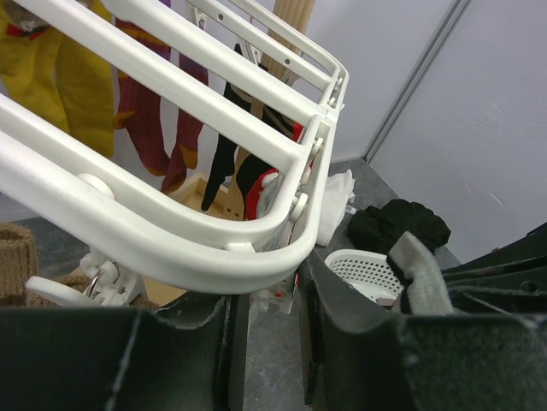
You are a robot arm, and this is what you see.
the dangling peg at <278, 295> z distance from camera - 6 in
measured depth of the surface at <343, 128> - 37 in
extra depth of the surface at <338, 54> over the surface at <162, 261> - 25 in
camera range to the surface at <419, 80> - 35 in
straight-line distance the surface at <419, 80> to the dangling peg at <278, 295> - 36 in
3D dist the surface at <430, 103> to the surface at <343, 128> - 9 in
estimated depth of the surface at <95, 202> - 3 in
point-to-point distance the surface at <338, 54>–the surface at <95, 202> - 29 in
